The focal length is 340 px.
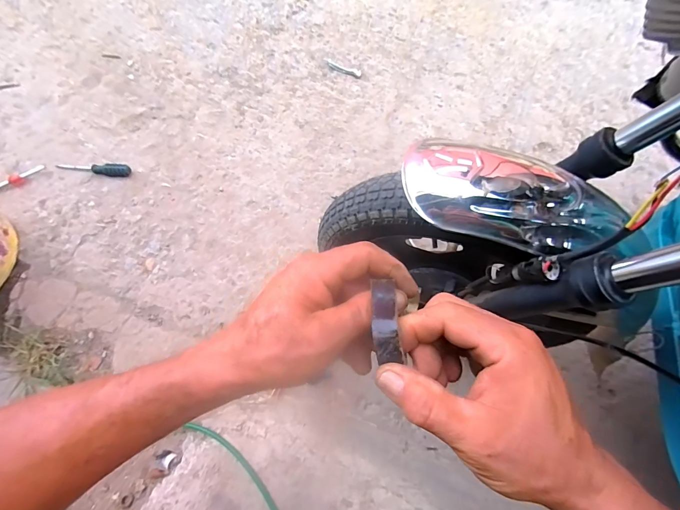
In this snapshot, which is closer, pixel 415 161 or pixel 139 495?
pixel 415 161

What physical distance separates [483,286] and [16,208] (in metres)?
1.083

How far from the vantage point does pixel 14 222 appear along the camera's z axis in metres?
0.827

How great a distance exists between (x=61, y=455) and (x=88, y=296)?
2.288 feet

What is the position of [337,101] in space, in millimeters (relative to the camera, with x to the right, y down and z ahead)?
(-8, -464, 1038)

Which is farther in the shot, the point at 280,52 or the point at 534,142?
the point at 280,52

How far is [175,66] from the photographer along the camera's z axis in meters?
1.061

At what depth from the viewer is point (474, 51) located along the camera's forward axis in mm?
1140

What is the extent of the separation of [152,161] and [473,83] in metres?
0.981

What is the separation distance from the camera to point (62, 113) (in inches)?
38.24

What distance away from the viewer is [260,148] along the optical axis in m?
0.949

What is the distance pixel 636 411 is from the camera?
28.31 inches

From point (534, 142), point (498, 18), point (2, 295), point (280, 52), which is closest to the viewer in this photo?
point (2, 295)

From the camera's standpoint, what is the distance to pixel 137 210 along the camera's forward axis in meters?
0.862

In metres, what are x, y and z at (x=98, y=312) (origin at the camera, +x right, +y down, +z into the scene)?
(-0.530, 0.126, 0.757)

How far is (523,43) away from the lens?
1177 mm

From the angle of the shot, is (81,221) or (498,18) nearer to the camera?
(81,221)

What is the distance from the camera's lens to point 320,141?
3.192 feet

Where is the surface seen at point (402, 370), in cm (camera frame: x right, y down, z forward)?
(3.5, 6.4, 19.2)

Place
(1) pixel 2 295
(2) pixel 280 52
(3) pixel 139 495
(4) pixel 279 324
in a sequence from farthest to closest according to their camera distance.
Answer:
(2) pixel 280 52 > (1) pixel 2 295 > (3) pixel 139 495 > (4) pixel 279 324

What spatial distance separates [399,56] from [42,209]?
3.637ft

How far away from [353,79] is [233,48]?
1.317ft

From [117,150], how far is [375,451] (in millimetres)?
977
